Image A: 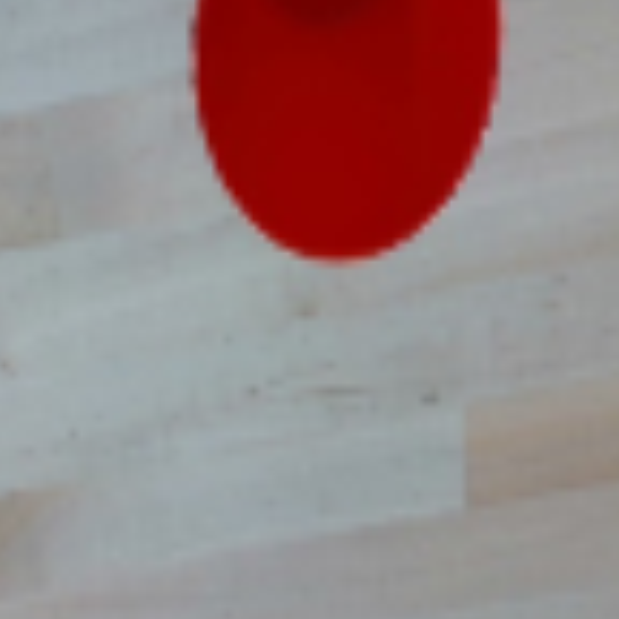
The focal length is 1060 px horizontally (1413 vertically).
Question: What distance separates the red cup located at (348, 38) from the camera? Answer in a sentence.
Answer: It's roughly 0.330 m from the lens.

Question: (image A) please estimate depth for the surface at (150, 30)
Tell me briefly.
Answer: Close to 0.345 m.

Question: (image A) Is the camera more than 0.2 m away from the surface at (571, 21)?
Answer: Yes.

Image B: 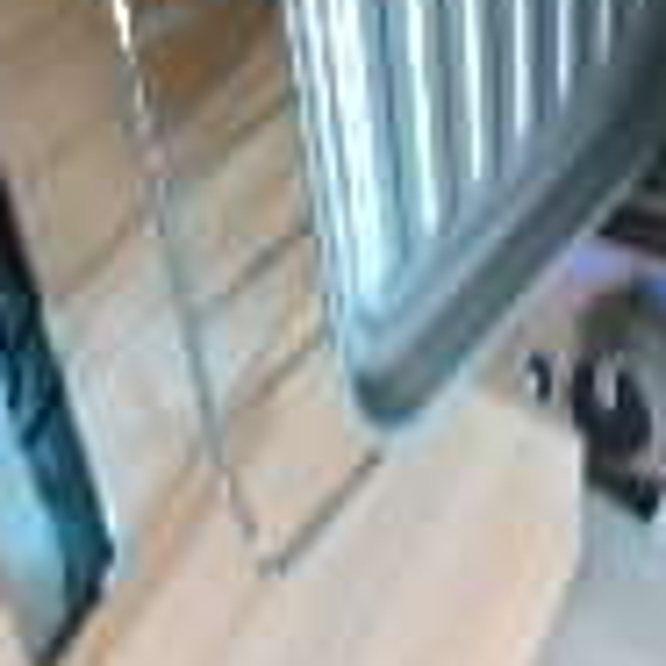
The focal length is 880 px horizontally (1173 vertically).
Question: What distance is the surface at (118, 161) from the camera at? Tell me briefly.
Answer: 0.251 m.

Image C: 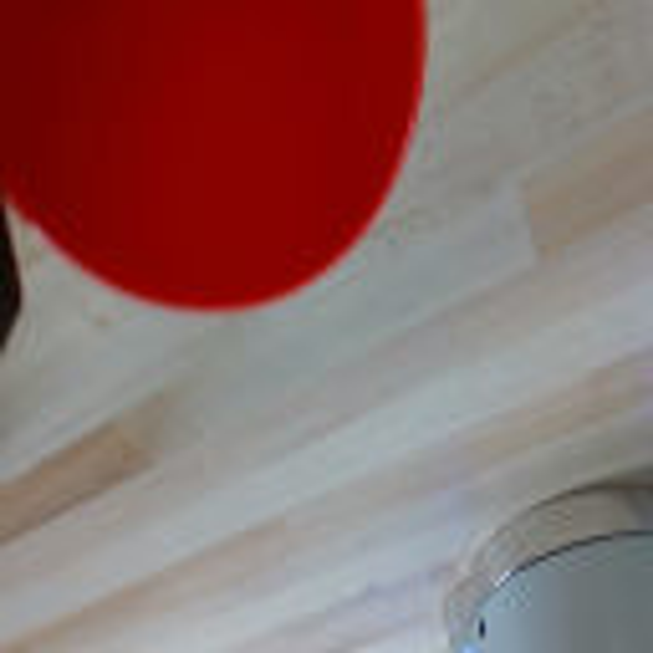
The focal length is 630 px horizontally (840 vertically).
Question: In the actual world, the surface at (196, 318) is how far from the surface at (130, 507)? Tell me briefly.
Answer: Straight line: 0.134 m.

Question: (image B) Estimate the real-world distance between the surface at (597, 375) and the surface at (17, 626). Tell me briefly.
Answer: Just about 0.174 m.

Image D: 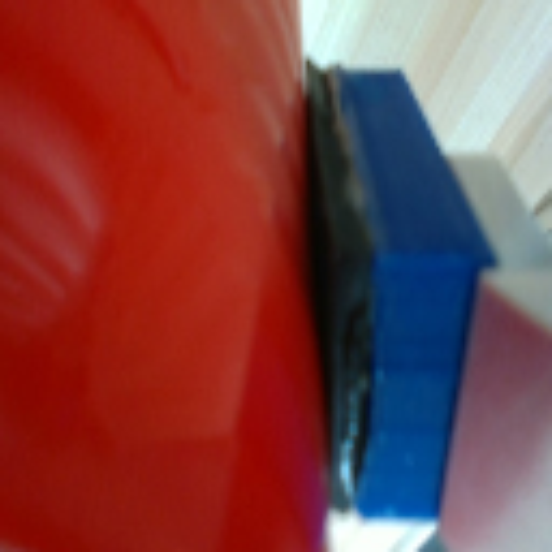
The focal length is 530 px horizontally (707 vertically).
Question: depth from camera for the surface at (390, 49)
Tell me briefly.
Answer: 0.386 m from the camera.

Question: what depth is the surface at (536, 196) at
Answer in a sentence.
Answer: The camera is 0.476 m from the surface at (536, 196).

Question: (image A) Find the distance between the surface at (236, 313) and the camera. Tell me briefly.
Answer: Maybe 0.383 m.

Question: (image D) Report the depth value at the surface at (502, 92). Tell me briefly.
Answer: Roughly 0.414 m.

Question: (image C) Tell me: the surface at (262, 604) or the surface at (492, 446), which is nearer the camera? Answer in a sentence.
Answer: It looks like the surface at (492, 446) is nearer.

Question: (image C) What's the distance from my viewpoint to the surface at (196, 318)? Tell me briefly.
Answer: 0.270 m.

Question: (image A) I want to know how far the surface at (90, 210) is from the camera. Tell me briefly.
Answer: Close to 0.365 m.

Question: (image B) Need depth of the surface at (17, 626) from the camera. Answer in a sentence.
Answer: The surface at (17, 626) sits about 0.202 m away.

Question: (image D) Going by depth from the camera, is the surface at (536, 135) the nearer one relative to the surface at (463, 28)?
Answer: No.

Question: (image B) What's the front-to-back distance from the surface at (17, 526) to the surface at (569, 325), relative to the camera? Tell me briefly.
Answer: Estimated 0.099 m.

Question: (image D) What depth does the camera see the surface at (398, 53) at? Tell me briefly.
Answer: About 0.388 m.

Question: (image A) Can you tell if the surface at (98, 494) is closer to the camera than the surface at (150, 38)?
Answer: No.

